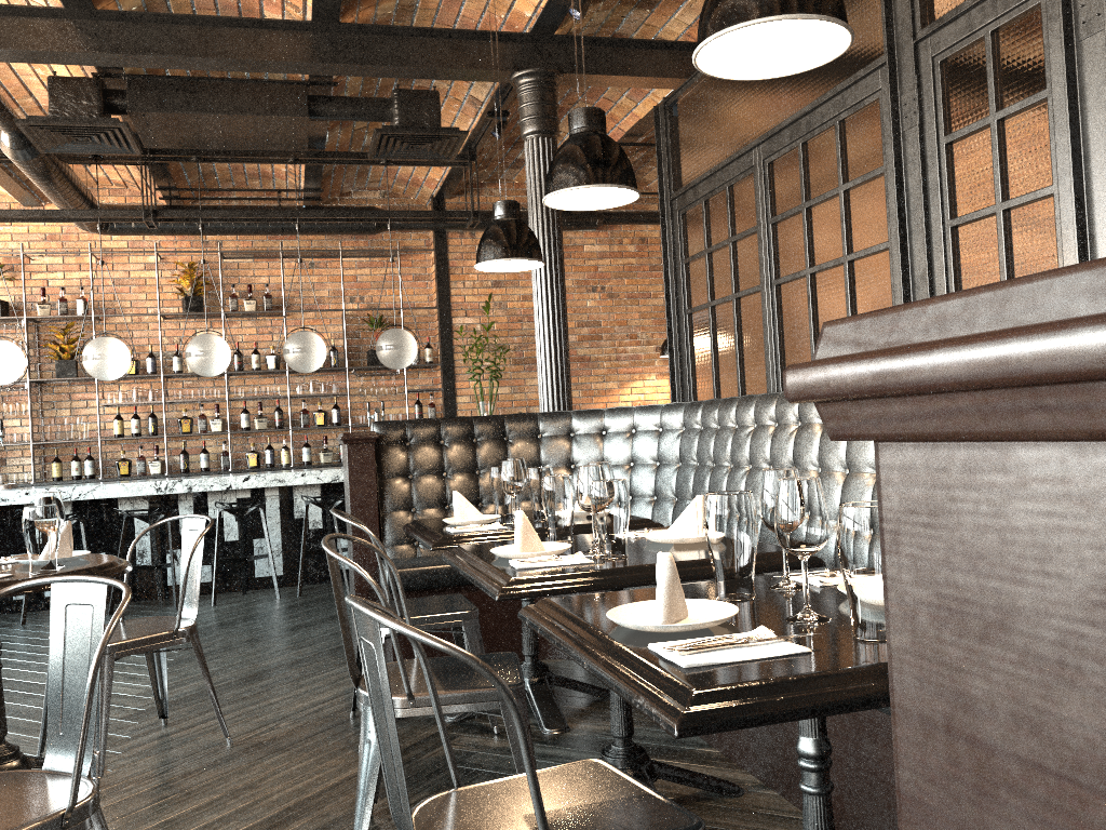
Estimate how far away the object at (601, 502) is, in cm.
293.2
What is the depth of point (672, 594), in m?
1.62
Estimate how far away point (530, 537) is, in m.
2.66
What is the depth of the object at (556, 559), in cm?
254.6
